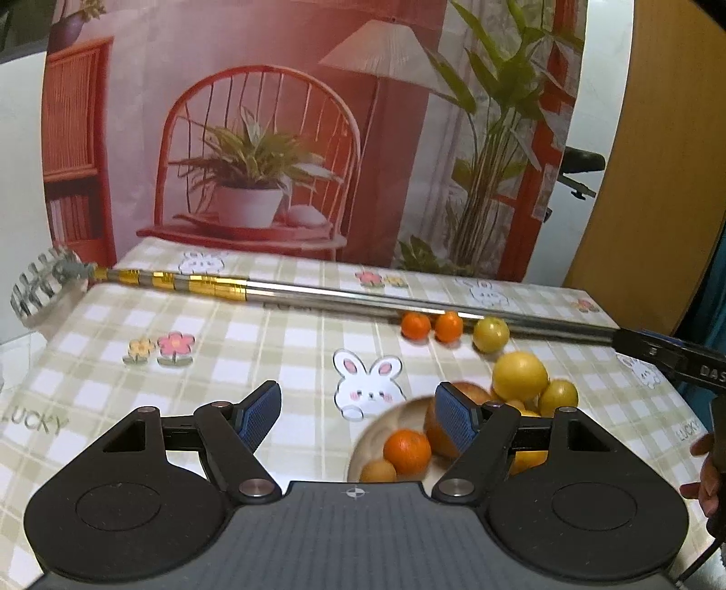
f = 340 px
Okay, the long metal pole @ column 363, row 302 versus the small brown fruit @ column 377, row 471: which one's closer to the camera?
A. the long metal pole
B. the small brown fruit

B

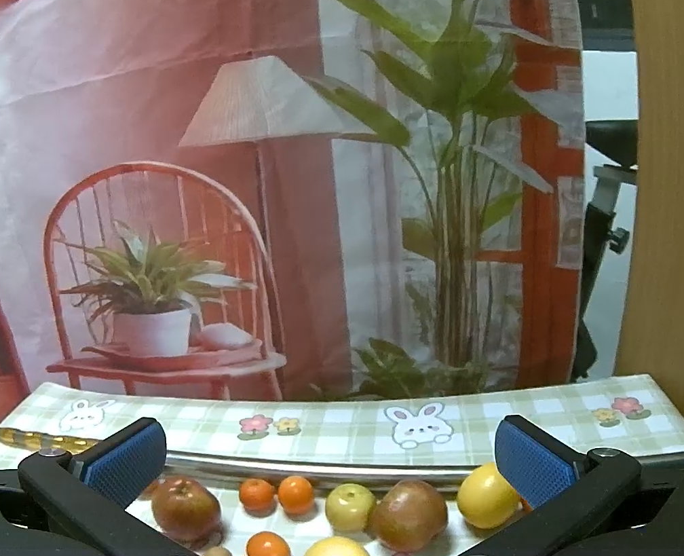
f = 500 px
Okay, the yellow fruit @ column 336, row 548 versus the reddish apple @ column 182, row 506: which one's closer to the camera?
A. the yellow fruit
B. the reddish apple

A

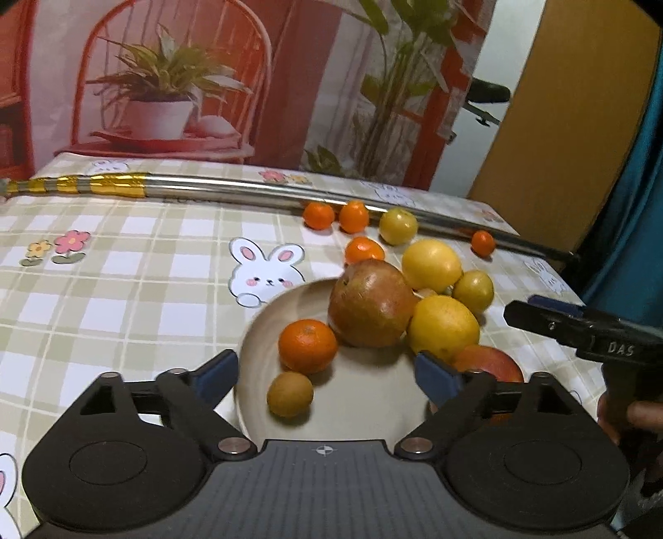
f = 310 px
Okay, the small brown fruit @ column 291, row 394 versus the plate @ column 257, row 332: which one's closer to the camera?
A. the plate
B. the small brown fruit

B

